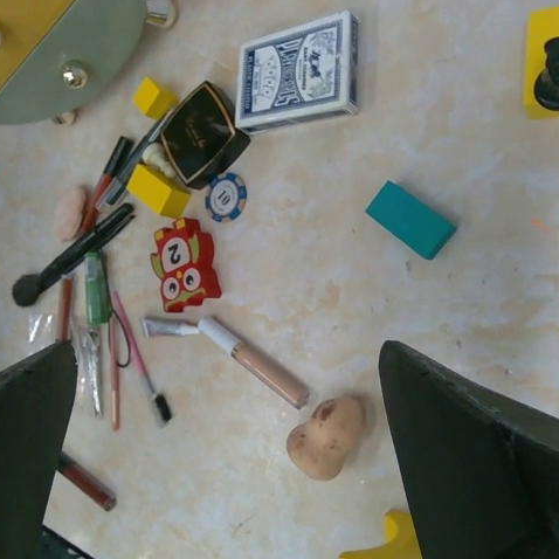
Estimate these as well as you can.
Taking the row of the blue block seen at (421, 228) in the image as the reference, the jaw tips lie below it.
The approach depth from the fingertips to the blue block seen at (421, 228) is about 13.9 cm.
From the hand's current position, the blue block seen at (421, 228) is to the right.
